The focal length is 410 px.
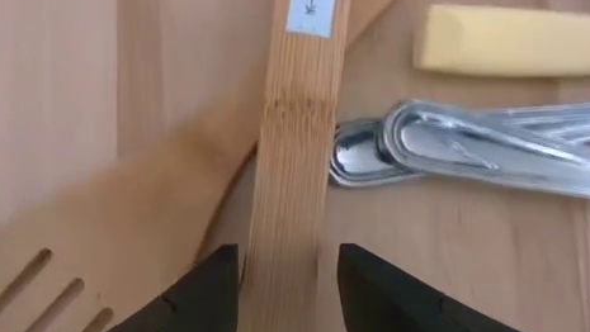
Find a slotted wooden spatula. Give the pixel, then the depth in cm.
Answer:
(70, 290), 11.2 cm

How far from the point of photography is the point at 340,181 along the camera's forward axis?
0.407 feet

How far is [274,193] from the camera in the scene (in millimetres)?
108

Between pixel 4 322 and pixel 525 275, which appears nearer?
pixel 4 322

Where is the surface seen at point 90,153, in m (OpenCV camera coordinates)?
(-0.062, -0.004, 0.119)

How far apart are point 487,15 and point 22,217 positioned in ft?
0.482

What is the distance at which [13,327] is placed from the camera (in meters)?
0.108

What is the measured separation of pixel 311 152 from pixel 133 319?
6.4 cm

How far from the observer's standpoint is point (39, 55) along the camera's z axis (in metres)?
0.122

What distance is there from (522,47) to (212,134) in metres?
0.093

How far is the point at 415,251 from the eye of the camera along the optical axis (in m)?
0.126

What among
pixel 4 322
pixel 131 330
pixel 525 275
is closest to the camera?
pixel 131 330

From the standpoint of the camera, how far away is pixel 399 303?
0.239 ft

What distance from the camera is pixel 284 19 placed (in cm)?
11.3

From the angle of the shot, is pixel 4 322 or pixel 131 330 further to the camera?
pixel 4 322

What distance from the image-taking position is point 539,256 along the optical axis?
0.426 feet

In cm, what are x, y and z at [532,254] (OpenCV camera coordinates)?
(7.1, 2.7, 13.0)

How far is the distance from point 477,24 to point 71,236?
0.431 feet
